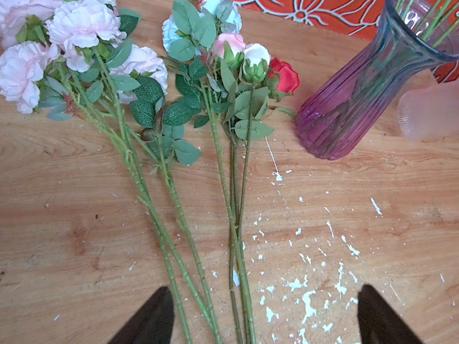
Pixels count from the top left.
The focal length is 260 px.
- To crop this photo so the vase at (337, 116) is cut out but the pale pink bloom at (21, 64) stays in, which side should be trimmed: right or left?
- Right
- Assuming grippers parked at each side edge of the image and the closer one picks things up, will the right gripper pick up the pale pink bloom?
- No
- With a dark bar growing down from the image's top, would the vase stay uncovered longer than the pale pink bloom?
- Yes
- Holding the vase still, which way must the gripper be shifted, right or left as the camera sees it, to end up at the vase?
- Right
